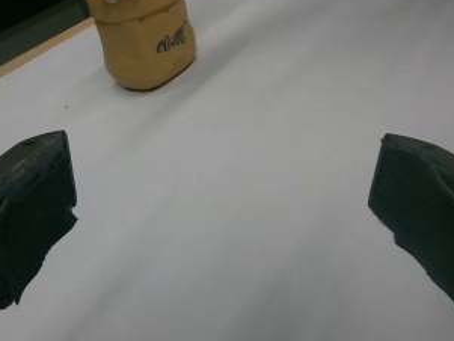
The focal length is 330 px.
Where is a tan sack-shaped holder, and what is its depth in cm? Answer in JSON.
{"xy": [144, 27], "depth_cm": 24.9}
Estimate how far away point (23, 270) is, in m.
0.07
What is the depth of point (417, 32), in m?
0.27
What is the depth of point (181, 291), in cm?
14.9
